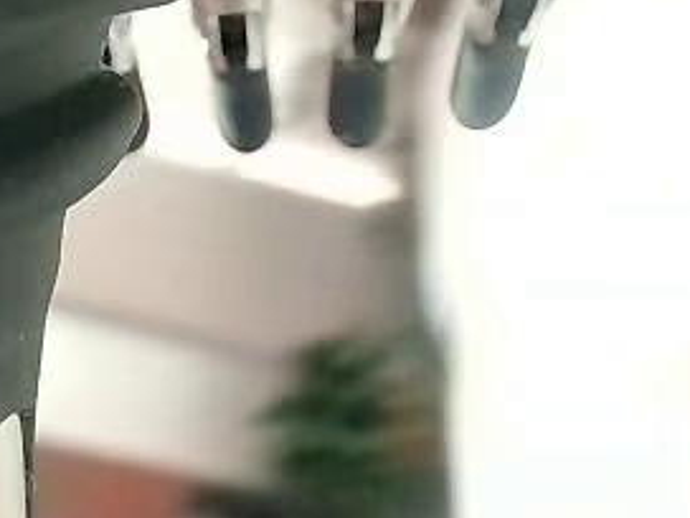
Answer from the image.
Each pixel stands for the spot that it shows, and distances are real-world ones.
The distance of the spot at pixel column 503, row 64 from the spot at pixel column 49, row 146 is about five inches.
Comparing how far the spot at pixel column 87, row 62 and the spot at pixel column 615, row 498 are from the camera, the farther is the spot at pixel column 615, row 498.
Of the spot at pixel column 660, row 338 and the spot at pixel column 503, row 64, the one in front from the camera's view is the spot at pixel column 503, row 64.
